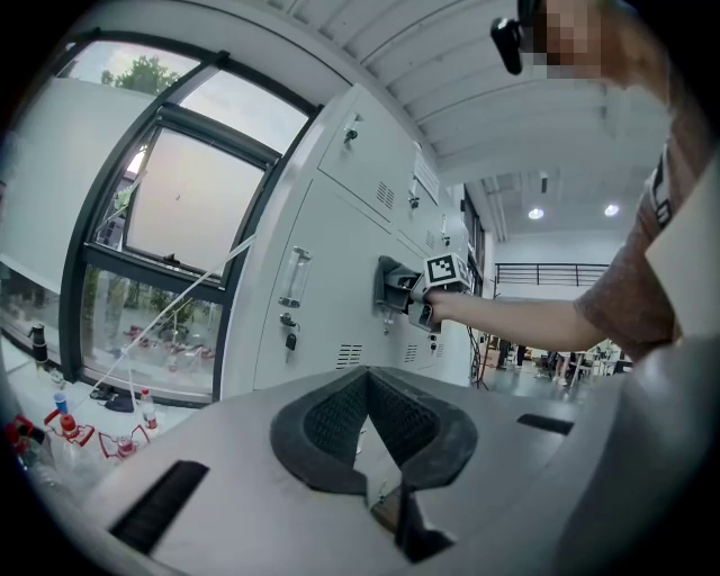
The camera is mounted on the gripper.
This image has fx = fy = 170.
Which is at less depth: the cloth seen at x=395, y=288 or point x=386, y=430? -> point x=386, y=430
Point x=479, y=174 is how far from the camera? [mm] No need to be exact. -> 1361 mm
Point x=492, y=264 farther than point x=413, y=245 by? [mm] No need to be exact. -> 4355 mm
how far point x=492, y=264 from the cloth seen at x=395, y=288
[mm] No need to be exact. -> 6299 mm
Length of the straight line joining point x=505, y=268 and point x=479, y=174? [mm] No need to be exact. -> 5373 mm
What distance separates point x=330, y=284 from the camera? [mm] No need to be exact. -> 348 mm
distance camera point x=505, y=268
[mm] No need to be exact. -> 4996 mm
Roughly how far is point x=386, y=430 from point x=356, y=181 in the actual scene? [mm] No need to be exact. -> 458 mm
